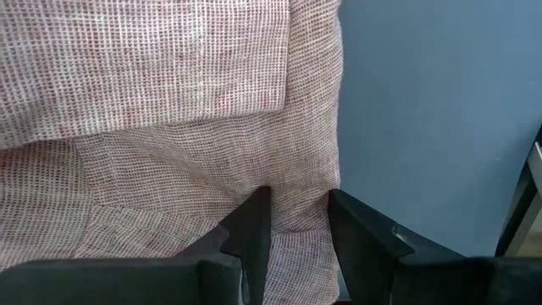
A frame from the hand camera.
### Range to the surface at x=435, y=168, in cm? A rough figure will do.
Approx. 12 centimetres.

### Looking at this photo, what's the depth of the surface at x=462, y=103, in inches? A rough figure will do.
Approx. 4 inches.

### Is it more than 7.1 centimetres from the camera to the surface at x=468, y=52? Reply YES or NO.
YES.

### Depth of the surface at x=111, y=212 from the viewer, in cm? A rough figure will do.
Approx. 11 centimetres.

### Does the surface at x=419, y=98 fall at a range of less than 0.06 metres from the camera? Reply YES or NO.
NO.

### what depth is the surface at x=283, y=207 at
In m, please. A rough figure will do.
Approx. 0.11 metres.

